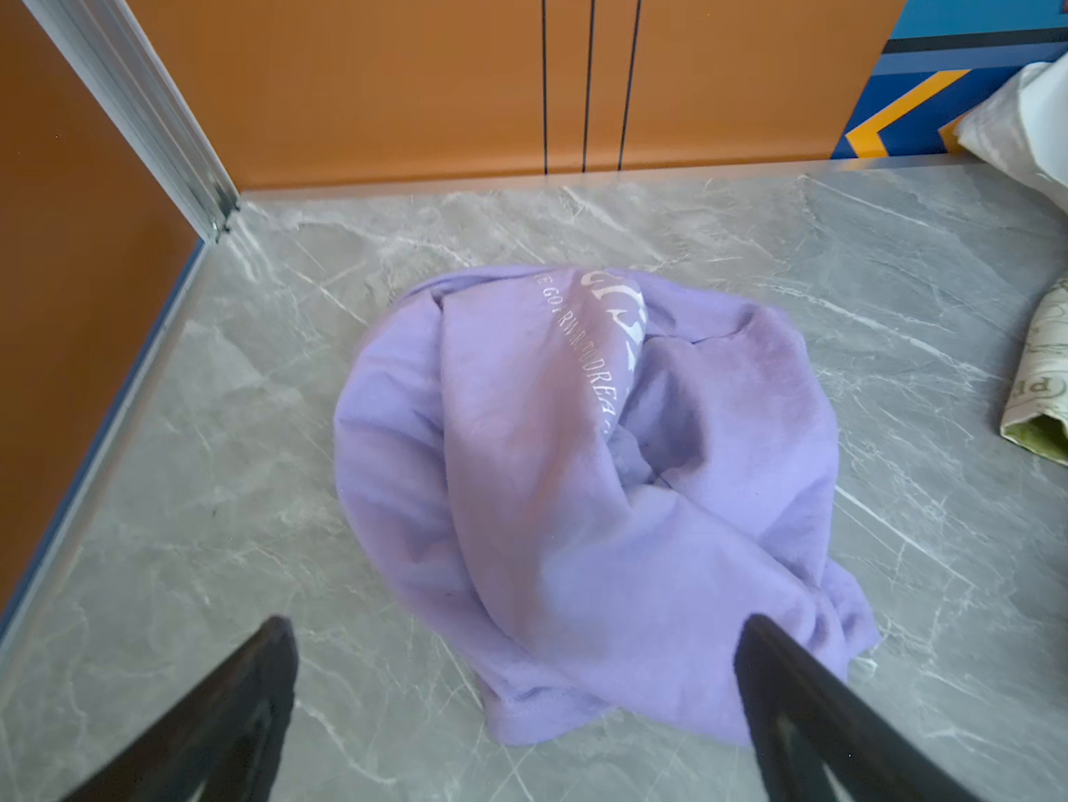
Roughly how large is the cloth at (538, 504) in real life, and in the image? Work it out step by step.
Actual size: about 24.5 cm
Endpoints: (343, 505), (832, 504)
Size in the image = sqrt((832 - 343)^2 + (505 - 504)^2) = 489 px
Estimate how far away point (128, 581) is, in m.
0.267
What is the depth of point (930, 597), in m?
0.237
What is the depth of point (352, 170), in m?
0.471
